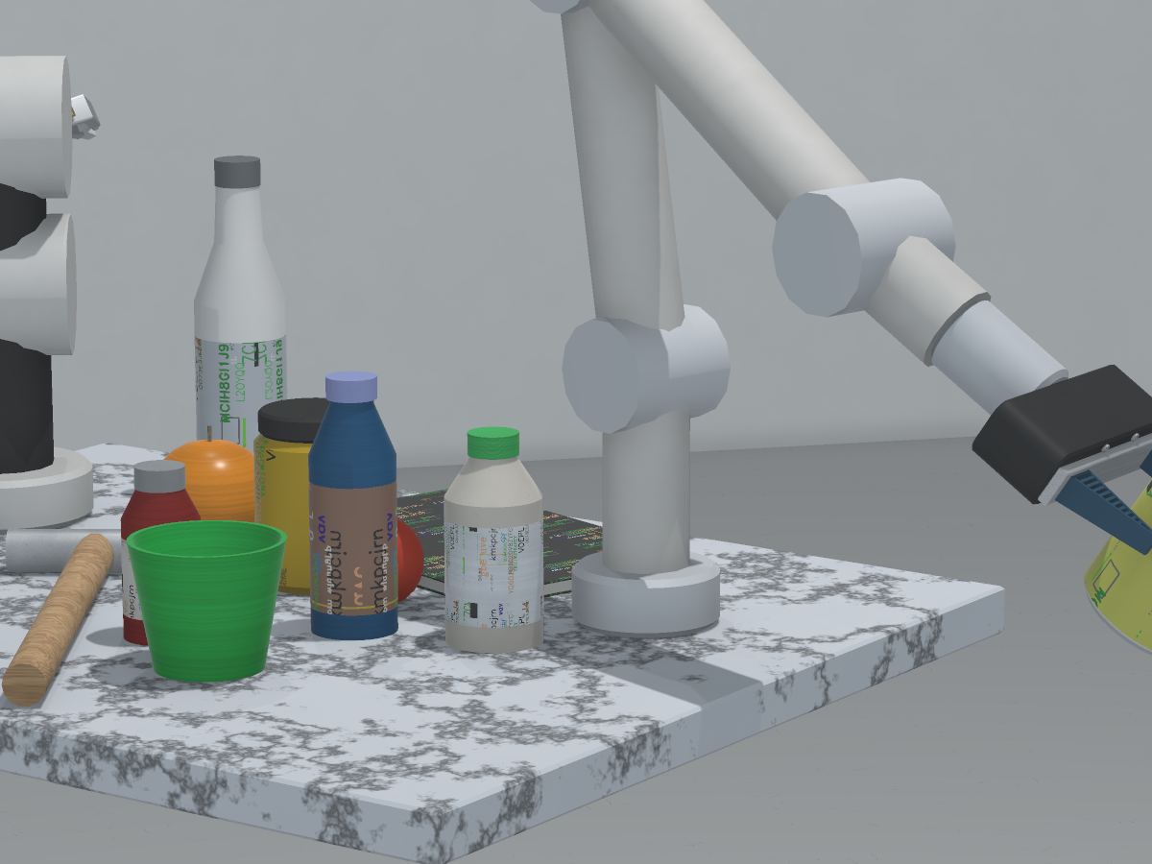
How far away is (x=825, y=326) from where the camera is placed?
6436 mm

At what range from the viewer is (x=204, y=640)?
8.115 ft

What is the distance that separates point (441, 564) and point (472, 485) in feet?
0.628

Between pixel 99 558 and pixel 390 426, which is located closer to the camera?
pixel 99 558

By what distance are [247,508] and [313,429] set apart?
125mm

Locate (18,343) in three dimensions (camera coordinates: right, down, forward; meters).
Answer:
(-0.358, -0.057, 2.834)

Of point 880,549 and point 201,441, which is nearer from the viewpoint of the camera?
point 201,441

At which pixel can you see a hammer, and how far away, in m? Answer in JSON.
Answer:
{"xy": [63, 602], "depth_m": 2.560}

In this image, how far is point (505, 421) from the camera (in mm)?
6350

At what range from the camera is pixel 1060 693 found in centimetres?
513.8

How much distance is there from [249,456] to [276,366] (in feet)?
0.393

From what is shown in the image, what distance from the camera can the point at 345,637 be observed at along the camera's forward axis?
2572 mm

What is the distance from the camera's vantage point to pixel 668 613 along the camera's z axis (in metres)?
2.571

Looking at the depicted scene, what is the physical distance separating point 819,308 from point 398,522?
1.275 feet

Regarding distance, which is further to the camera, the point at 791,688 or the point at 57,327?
the point at 57,327

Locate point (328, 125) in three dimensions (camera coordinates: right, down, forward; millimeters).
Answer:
(-348, -431, 6199)

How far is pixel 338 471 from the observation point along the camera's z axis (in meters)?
2.552

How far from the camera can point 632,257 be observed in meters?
2.553
